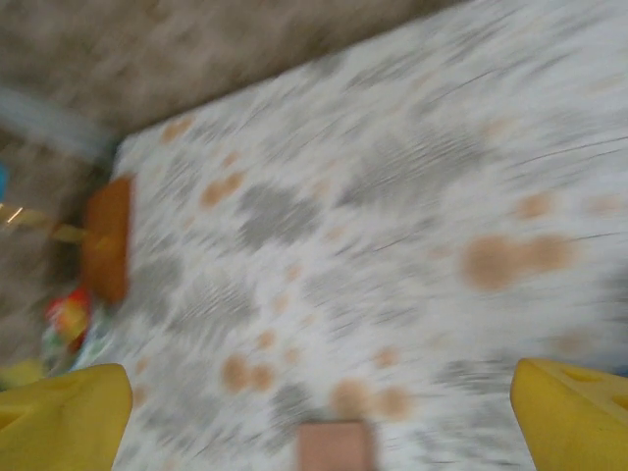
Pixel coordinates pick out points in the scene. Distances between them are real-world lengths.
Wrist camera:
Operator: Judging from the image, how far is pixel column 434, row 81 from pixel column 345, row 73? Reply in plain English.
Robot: About 115mm.
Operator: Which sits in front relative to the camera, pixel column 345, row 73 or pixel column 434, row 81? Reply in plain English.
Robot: Pixel column 434, row 81, by the look of it.
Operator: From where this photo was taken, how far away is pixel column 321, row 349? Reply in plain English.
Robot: Roughly 374mm from the viewpoint.
